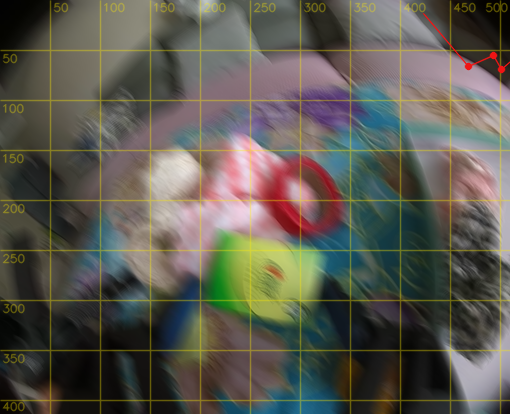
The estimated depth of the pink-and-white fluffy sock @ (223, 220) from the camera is 0.122 meters.
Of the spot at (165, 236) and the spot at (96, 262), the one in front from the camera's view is the spot at (165, 236).
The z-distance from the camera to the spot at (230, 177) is 0.133 meters.
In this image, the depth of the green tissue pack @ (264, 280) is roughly 0.106 meters.
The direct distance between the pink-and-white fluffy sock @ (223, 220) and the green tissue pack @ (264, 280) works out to 0.045 meters.
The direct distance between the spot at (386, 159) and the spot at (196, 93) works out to 0.681 meters.
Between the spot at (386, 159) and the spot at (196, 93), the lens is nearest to the spot at (386, 159).
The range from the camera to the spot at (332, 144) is 0.181 meters.
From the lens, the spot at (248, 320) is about 0.130 meters away.
